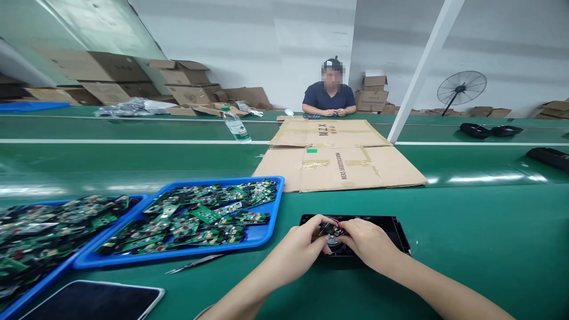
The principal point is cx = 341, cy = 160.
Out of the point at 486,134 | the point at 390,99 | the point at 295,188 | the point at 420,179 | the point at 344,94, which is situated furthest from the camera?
the point at 390,99

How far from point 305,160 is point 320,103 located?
100.9 centimetres

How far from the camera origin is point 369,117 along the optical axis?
1.582 meters

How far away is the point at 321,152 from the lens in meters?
0.674

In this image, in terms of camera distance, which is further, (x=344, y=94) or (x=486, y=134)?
(x=344, y=94)

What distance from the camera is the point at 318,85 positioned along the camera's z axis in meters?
1.258

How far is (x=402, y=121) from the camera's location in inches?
28.16

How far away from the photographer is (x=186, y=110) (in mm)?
1116

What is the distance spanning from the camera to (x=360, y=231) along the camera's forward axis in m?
0.237

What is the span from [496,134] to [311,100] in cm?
154.7

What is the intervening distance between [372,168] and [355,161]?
8.4 centimetres

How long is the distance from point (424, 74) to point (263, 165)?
2.616ft

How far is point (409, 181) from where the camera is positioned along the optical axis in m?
0.525

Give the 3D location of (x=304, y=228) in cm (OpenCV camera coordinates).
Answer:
(-5.5, 13.5, 21.0)

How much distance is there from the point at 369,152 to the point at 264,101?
3.007 m

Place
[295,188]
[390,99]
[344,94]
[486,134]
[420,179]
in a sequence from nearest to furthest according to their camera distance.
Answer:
[295,188] < [420,179] < [486,134] < [344,94] < [390,99]

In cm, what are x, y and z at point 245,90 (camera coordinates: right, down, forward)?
(-179.5, -170.5, 261.7)

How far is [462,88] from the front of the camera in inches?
90.79

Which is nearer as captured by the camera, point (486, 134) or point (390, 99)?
point (486, 134)

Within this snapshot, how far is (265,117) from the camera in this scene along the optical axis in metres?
1.156

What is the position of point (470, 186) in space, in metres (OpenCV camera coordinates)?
(0.505, 0.137, 0.553)

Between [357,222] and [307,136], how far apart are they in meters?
0.691

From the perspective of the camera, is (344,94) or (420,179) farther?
(344,94)
